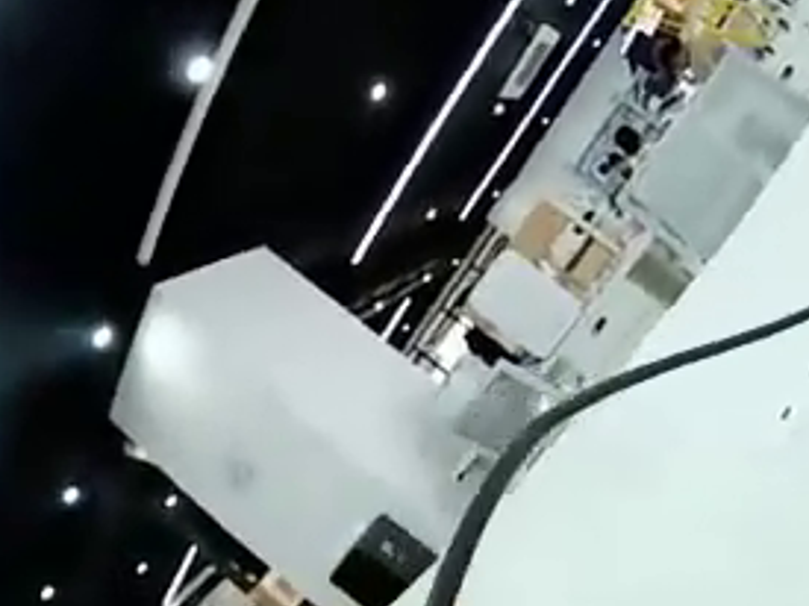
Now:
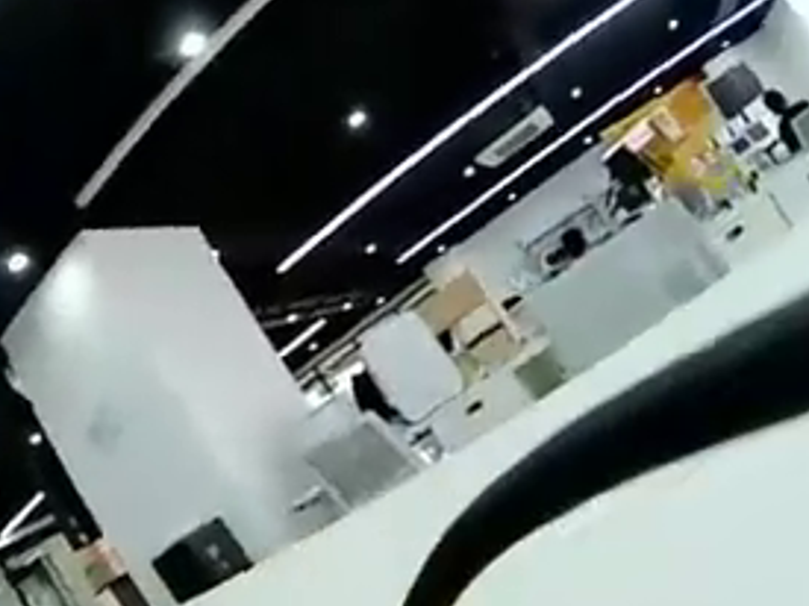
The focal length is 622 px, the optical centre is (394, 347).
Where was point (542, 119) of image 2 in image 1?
[549, 35]
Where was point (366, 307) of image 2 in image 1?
[445, 273]
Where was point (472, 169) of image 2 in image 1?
[500, 105]
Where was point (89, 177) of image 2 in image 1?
[144, 232]
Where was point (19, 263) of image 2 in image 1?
[103, 338]
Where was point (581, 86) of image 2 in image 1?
out of view
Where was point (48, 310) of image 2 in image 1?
[147, 372]
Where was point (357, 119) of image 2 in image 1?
[378, 92]
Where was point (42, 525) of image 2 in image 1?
[202, 579]
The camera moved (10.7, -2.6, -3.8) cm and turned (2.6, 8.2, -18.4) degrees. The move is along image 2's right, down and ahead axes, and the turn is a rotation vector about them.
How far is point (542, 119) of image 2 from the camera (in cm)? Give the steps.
Match in image 1: (549, 35)
Lens distortion: too large to triangulate
Depth ≈ 482.7 cm
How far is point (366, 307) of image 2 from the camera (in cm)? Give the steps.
Match in image 1: (445, 273)
Lens distortion: small
Corrected for the turn = (445, 273) rotated by (-2.6, -8.2, 18.4) degrees = (373, 307)
Parallax in x = 373 - 366 = 7 px, too small to triangulate
Depth ≈ 490.9 cm
